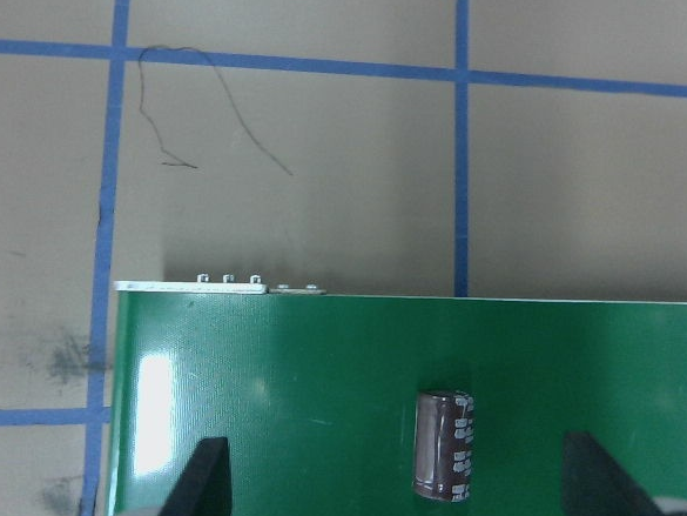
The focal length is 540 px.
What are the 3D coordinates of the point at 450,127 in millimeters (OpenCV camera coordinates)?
(78, -95, 392)

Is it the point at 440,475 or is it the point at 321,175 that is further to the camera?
the point at 321,175

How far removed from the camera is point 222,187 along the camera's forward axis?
37.2 cm

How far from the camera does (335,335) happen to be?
304 millimetres

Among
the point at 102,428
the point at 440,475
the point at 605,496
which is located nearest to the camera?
the point at 605,496

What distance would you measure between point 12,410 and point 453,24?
0.401 m

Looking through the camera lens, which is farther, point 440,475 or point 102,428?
point 102,428

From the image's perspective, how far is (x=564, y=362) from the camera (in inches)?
12.44

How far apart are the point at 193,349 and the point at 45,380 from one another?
0.127 meters

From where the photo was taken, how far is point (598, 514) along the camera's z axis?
0.406 feet

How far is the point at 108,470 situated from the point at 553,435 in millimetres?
245

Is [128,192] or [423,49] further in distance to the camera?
[423,49]

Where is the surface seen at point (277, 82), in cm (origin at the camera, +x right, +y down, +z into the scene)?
(-4.6, -12.3, 38.2)

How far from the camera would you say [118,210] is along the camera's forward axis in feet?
1.195

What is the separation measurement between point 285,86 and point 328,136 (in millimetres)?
46

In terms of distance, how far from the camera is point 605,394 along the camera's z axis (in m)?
0.317

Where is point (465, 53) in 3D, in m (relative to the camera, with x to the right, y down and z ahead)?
(0.090, -0.151, 0.397)

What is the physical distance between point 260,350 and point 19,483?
0.619 ft

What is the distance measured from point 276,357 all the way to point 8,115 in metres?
0.247

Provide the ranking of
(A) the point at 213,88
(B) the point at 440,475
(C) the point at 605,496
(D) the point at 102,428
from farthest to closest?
(A) the point at 213,88 → (D) the point at 102,428 → (B) the point at 440,475 → (C) the point at 605,496

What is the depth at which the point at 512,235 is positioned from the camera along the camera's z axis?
15.36 inches

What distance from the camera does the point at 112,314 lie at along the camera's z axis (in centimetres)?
35.9

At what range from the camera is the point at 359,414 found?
0.989 ft
